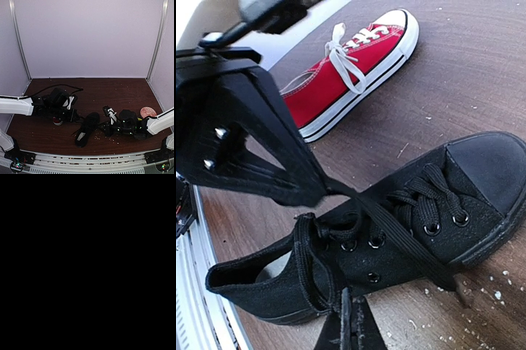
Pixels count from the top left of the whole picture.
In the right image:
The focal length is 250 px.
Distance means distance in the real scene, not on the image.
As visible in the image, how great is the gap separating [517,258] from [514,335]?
0.168ft

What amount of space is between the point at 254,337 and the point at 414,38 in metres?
0.40

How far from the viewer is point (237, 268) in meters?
0.16

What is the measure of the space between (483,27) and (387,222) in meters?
0.32

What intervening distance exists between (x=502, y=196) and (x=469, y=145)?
0.04m

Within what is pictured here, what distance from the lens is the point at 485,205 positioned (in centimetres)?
12.4

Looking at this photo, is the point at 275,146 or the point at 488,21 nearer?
the point at 275,146

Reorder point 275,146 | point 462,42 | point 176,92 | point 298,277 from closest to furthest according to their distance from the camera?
point 176,92, point 275,146, point 298,277, point 462,42

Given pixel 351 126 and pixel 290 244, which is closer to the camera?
pixel 290 244

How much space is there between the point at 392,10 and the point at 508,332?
545mm

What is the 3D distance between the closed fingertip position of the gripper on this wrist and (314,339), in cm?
11.3

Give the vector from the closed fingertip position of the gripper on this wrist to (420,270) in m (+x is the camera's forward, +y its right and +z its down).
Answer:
(0.036, 0.039, -0.001)

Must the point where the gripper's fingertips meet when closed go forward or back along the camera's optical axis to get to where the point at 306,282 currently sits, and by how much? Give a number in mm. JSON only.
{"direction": "forward", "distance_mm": 33}

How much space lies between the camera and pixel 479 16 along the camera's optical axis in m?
0.28

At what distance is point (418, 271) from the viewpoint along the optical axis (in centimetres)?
13.2

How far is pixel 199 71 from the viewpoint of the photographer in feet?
0.27

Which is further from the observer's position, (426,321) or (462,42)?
(462,42)

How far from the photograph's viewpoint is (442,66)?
26.5 centimetres

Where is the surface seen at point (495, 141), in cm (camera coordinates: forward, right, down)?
(14.1, 9.4, -2.1)

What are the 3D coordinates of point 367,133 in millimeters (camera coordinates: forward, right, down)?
(264, 18, -44)

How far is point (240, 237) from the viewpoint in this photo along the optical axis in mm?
278

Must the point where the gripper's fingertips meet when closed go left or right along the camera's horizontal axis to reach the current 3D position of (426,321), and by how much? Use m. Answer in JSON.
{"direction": "right", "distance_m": 0.051}

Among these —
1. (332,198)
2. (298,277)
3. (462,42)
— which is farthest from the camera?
(462,42)

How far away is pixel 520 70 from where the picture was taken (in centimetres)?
20.5

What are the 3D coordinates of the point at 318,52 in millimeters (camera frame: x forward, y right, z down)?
(466, -66, -252)

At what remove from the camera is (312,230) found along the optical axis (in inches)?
5.47

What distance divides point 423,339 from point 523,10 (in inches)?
16.80
